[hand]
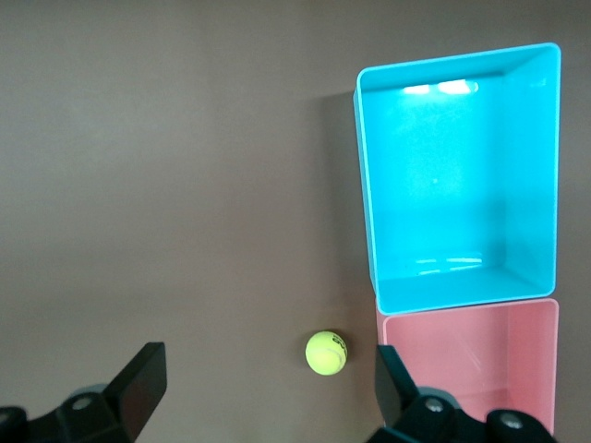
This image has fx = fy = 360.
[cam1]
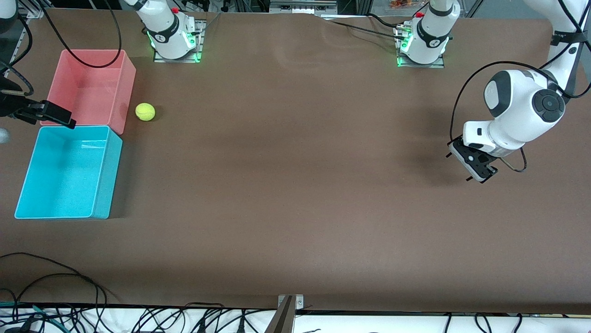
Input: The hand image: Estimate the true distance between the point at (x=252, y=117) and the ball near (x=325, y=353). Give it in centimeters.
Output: 36.6 cm.
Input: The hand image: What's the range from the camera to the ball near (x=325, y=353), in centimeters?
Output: 53.5 cm.
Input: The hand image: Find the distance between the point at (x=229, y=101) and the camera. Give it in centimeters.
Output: 51.3 cm.
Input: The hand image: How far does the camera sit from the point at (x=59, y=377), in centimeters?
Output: 60.7 cm.
